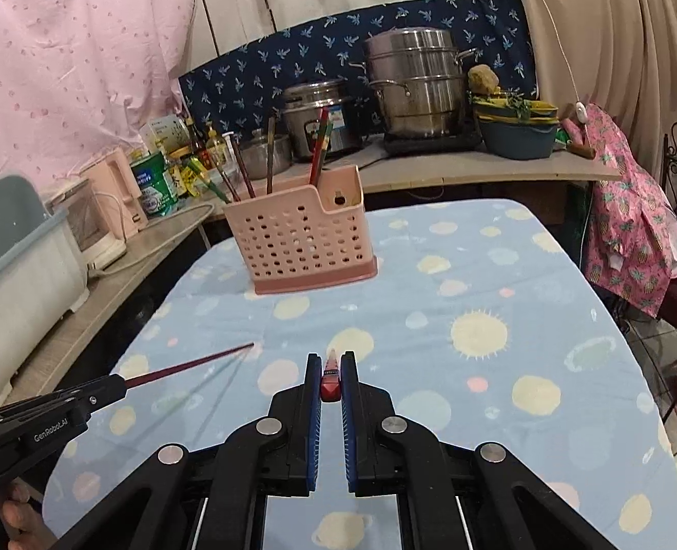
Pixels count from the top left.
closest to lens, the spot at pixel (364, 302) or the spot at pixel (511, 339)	the spot at pixel (511, 339)
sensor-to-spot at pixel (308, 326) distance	38 cm
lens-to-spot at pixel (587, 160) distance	63 cm
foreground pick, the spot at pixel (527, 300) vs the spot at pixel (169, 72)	the spot at pixel (527, 300)
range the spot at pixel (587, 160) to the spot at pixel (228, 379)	97 cm
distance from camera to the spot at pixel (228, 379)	34 cm
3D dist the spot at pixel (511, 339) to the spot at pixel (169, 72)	148 cm
